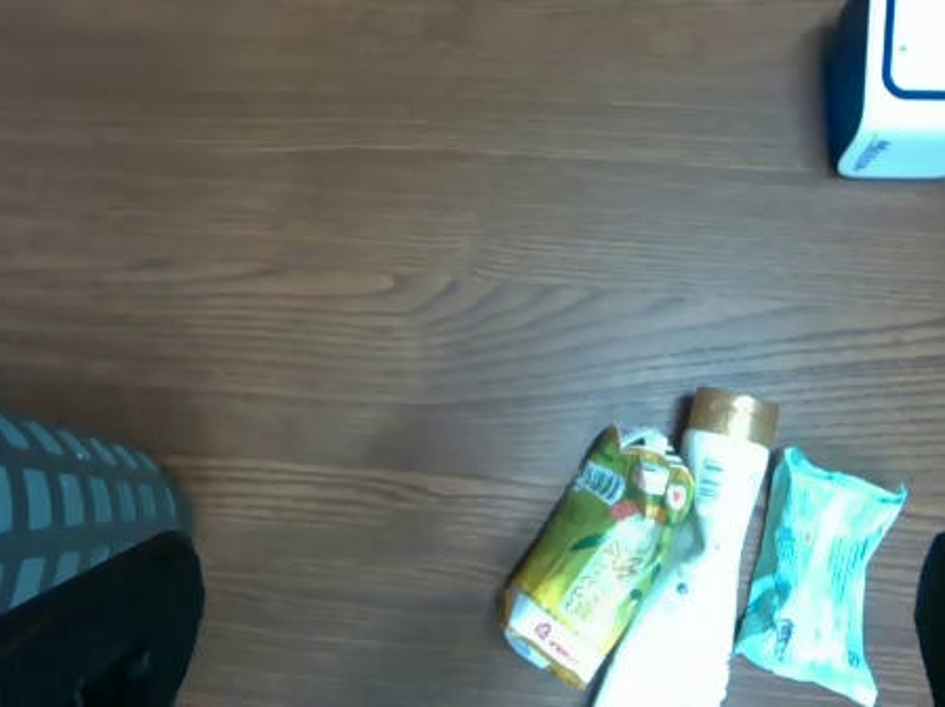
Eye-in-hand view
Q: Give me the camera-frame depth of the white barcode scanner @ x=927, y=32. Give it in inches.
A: roughly 15.7 in
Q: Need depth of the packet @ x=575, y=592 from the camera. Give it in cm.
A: roughly 35.8 cm
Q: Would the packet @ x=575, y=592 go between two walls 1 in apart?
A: no
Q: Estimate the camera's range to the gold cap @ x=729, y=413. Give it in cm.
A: roughly 37.7 cm
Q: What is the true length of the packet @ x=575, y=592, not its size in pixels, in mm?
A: roughly 134 mm
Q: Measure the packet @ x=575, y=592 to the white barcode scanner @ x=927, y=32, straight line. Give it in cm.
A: roughly 37.8 cm
